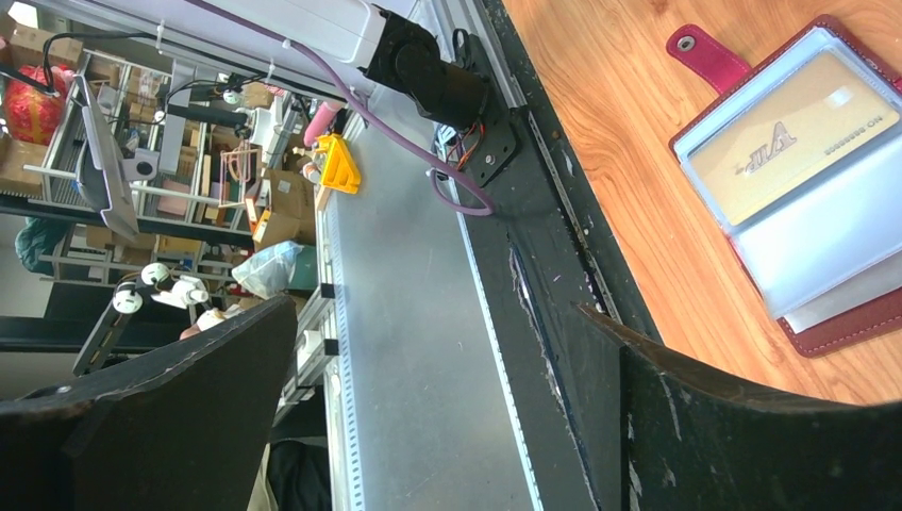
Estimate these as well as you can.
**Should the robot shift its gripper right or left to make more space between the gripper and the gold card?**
left

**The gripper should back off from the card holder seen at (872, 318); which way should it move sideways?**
left

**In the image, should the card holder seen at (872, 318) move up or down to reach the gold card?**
up

